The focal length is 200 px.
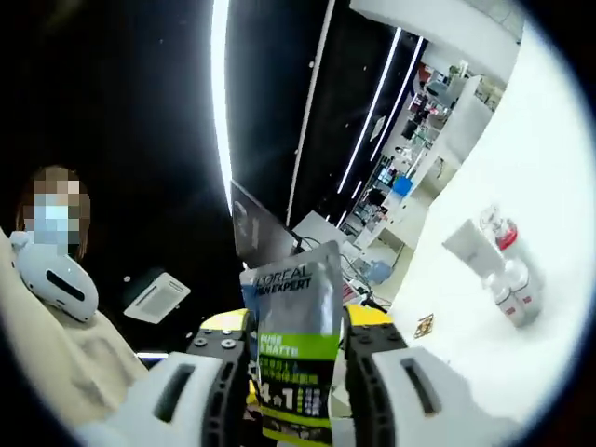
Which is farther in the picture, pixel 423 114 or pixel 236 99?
pixel 423 114

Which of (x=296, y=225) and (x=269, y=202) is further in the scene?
(x=296, y=225)

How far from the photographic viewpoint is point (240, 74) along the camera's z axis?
5.217 feet

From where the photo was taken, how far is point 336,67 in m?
2.460

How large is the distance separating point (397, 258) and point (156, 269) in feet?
14.028

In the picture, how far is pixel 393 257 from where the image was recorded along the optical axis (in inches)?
143.56

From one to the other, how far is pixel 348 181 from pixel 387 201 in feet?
9.833

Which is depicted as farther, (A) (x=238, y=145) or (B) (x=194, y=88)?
(A) (x=238, y=145)

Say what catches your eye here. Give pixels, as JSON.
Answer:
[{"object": "pouch", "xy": [293, 345]}, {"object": "table", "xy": [549, 168]}]

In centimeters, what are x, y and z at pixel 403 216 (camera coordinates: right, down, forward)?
(165.4, -9.9, 270.0)

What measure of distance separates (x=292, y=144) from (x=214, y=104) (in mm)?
1902

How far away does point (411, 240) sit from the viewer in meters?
2.821

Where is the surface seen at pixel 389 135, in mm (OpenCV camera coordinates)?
(2806, -2630, 4990)

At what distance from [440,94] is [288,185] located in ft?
12.152

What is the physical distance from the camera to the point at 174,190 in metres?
1.885

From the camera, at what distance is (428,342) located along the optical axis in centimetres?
30.3

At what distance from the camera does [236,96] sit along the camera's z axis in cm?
175.9

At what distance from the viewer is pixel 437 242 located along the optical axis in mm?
638
